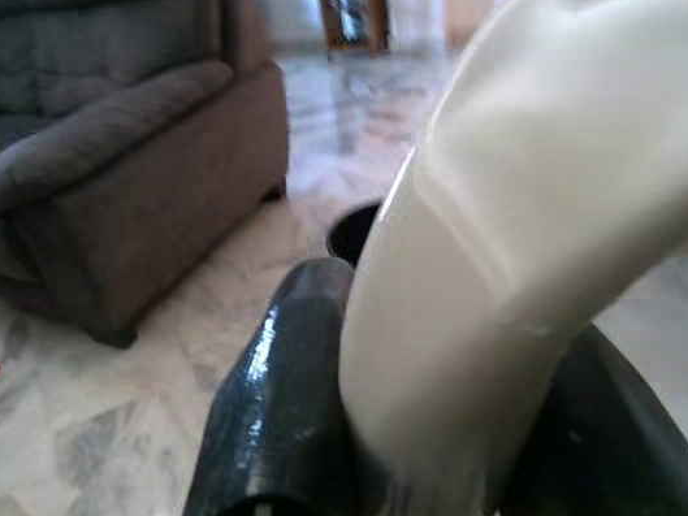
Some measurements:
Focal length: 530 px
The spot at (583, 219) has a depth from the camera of 6.2 centimetres.
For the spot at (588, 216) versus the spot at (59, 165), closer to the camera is the spot at (588, 216).
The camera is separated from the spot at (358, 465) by 6.1 centimetres.
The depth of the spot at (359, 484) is 6.1 centimetres.
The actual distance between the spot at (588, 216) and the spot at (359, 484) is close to 4.1 centimetres.
